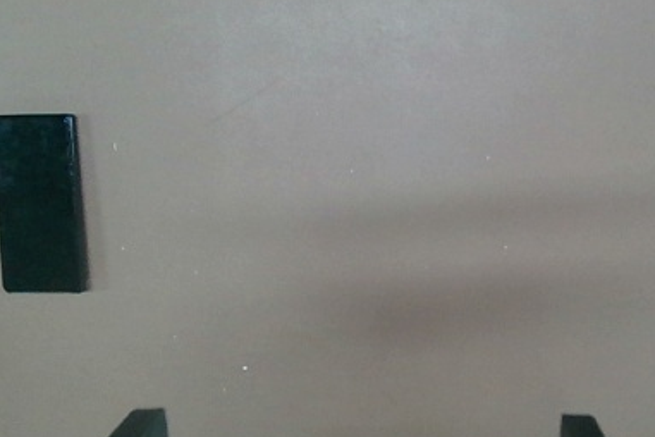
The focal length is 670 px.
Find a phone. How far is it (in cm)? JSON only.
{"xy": [35, 148], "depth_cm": 57.3}
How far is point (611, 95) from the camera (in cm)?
56.6
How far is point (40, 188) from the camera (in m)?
0.578
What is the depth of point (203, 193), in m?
0.582
